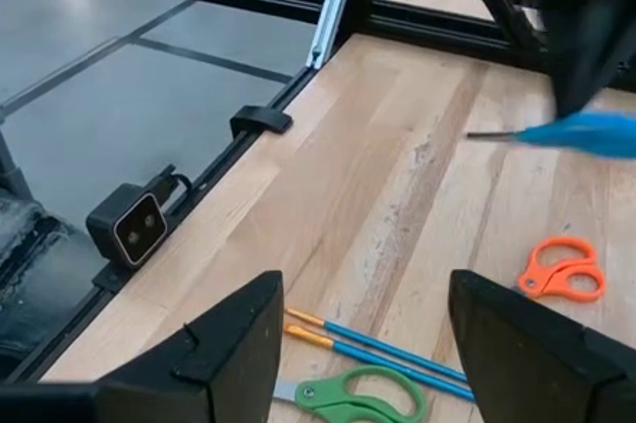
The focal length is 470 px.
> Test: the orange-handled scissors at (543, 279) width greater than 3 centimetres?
Yes
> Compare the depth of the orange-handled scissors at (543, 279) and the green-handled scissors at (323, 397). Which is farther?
The orange-handled scissors
